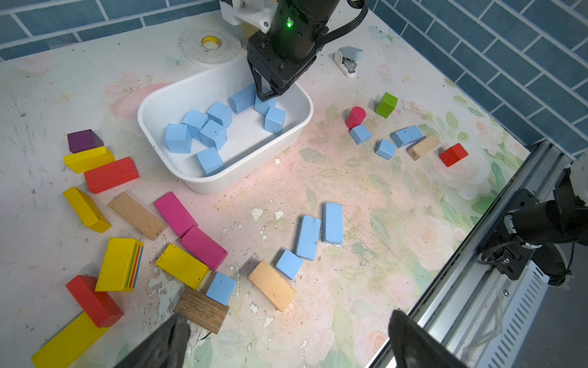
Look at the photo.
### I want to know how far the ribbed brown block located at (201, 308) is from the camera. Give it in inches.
~9.8in

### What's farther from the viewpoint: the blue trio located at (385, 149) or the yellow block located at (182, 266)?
The blue trio

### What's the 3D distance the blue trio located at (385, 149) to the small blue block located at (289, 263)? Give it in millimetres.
~280mm

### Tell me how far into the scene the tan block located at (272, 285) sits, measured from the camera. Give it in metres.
~0.260m

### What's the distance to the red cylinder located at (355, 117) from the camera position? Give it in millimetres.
~394mm

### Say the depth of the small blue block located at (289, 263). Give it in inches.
~11.4in

